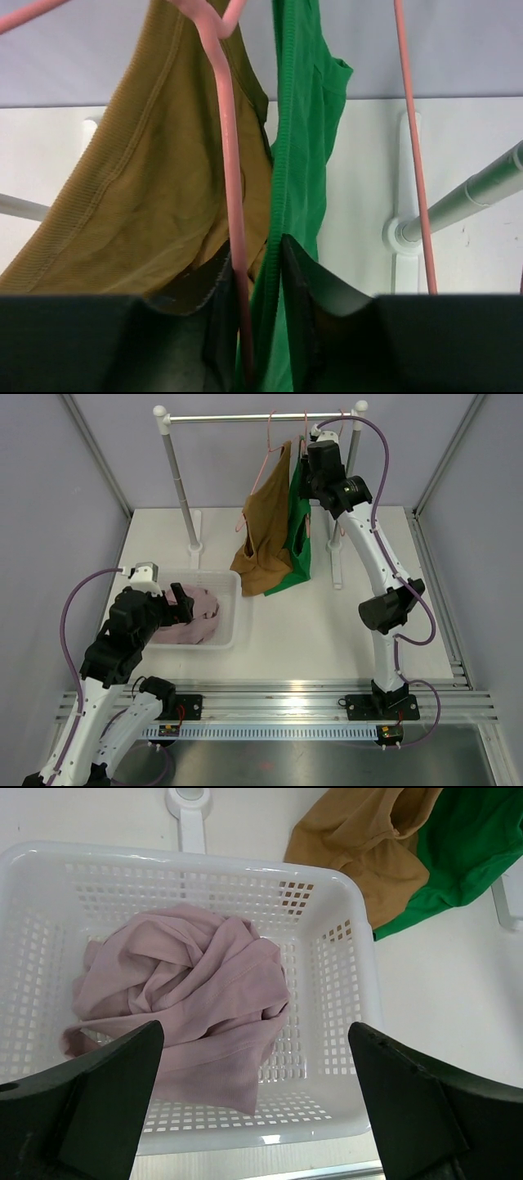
Q1. Can you tell me the distance from the gripper's fingers to the white perforated plastic basket near (352, 950)?
A: 46.0 centimeters B: 5.1 centimeters C: 22.1 centimeters D: 10.6 centimeters
A1. C

Q2. what is distance of the crumpled mauve cloth near (196, 984) to the camera
A: 21.6 centimeters B: 32.1 centimeters C: 70.5 centimeters D: 47.5 centimeters
A2. B

Q3. How far left or right should I steer the arm to line up with the crumpled mauve cloth near (196, 984)?
A: 6.5 centimeters to the left B: 6.5 centimeters to the right
A3. A

